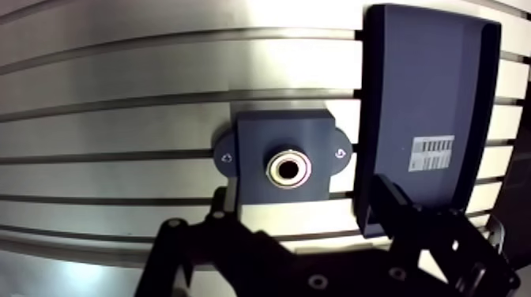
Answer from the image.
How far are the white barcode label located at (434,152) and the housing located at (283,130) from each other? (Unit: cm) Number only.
15.9

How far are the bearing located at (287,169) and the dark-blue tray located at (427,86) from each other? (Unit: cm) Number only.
14.5

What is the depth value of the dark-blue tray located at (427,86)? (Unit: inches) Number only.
9.1

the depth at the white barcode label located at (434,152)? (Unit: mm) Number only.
259

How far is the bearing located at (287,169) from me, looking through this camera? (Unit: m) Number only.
0.237

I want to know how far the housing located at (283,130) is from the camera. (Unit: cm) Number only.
22.7

